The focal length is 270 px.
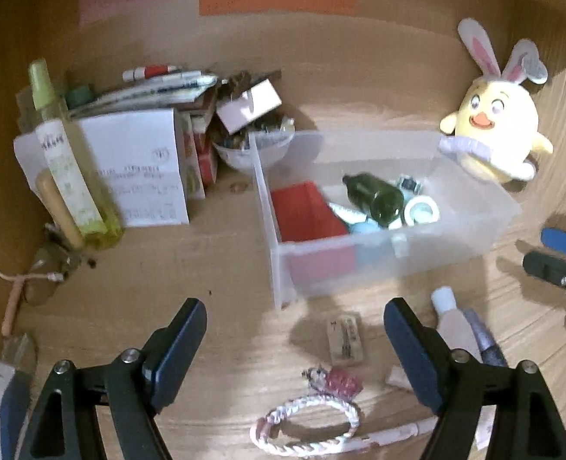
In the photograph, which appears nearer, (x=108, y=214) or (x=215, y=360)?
(x=215, y=360)

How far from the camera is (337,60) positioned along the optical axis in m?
0.32

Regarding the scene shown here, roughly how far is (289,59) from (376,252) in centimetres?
28.5

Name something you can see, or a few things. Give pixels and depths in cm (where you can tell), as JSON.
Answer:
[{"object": "pink charm", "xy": [335, 380], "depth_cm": 16.3}, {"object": "clear plastic bin", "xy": [460, 237]}, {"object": "small eraser-like block", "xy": [346, 339], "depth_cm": 18.3}, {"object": "red box", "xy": [305, 215], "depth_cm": 25.7}, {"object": "white carton", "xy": [136, 168], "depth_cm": 23.1}, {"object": "yellow-green bottle", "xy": [66, 159]}]

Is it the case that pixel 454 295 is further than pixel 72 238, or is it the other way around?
pixel 72 238

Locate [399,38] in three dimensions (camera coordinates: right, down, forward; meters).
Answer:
(0.167, -0.284, 0.289)

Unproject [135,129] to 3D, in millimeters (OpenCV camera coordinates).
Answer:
(-134, -90, 202)

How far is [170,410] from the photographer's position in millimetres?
149

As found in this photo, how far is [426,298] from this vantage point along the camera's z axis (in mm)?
212

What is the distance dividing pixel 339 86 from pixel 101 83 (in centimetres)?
35.1

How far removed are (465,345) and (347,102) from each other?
354mm

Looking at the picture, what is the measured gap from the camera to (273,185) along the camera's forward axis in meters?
0.31

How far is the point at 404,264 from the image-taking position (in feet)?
0.69

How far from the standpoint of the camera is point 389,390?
0.520 ft

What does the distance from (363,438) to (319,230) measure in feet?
0.57

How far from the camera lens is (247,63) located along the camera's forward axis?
0.30 m

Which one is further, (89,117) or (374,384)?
(89,117)

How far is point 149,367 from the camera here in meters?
0.07
